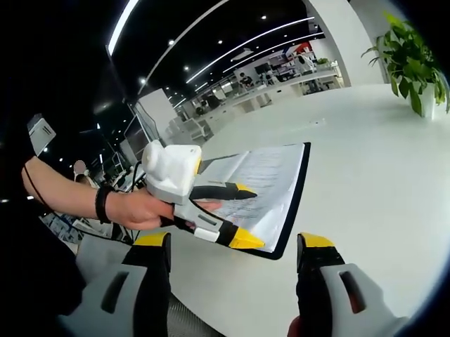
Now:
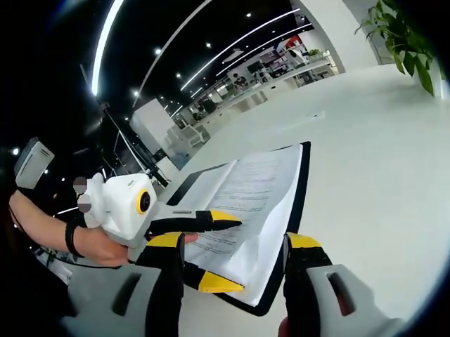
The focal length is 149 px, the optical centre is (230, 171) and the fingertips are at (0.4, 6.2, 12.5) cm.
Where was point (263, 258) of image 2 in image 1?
[275, 223]
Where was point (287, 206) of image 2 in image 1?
[292, 185]
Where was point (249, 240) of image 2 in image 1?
[264, 207]
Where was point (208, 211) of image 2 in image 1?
[234, 183]
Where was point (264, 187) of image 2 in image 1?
[273, 171]
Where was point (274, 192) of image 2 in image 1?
[282, 175]
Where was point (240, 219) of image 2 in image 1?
[256, 192]
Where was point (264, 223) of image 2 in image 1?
[275, 196]
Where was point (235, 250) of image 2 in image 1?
[256, 215]
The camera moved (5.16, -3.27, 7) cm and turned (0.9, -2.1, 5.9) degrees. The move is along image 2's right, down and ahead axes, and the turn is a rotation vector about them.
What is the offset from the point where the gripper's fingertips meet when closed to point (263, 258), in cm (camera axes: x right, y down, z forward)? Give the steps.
Same point in image 1: (275, 223)
Lens distortion: too large to triangulate
Depth: about 14.6 cm
Right of the camera: about 3.7 cm
Down from the camera: about 9.9 cm
From the fingertips = (right, down, depth) - fingertips = (3.7, 9.9, 14.6) - (0.4, 6.2, 12.5) = (3.3, 3.7, 2.1) cm
Between the fingers? no
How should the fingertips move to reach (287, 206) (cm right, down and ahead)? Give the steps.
Same point in image 1: (292, 185)
Lens distortion: too large to triangulate
Depth: about 19.0 cm
Right of the camera: about 7.9 cm
Down from the camera: about 4.8 cm
From the fingertips = (right, down, depth) - fingertips = (7.9, 4.8, 19.0) - (0.4, 6.2, 12.5) = (7.5, -1.4, 6.5) cm
Between the fingers? no
